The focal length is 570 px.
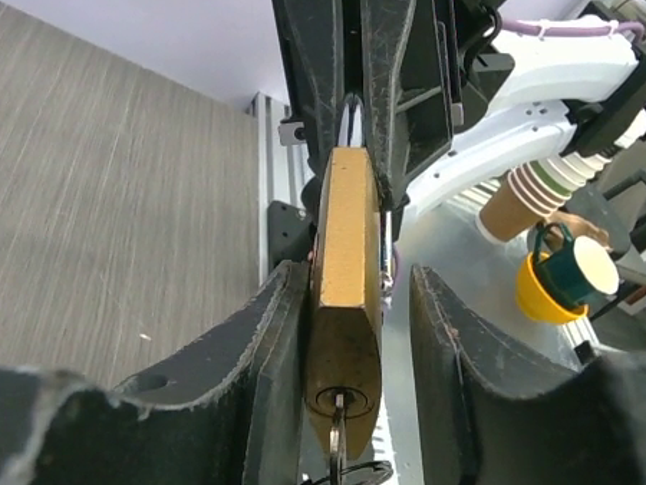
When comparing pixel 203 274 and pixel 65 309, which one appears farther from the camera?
pixel 203 274

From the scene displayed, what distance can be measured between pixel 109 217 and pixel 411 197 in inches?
10.17

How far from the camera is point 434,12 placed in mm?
204

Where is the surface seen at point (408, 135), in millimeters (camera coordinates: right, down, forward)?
(33, -42, 216)

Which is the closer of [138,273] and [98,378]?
[98,378]

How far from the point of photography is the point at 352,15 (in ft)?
0.677

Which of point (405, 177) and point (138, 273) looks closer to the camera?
point (405, 177)

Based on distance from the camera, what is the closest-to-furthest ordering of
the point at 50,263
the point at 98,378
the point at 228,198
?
the point at 98,378 < the point at 50,263 < the point at 228,198

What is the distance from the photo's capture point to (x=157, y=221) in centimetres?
52.5

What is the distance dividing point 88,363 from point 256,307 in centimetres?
33.9

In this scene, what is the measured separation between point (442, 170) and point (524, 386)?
16.79 inches

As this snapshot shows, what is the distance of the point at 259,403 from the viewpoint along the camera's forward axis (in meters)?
0.074

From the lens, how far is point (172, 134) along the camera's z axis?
615 millimetres

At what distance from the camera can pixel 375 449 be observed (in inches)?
19.46

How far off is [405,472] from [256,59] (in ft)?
1.711

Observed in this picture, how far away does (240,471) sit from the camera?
0.064 m

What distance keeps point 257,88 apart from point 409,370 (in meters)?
0.425

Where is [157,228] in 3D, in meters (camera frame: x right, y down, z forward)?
(-0.147, -0.013, 0.519)

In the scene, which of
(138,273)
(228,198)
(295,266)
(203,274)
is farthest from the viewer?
(228,198)

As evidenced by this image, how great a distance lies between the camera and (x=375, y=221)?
5.40 inches

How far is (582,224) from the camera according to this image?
85.6 cm

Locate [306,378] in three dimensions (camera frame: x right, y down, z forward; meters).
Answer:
(-0.003, 0.029, 0.123)

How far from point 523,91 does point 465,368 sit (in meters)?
0.374
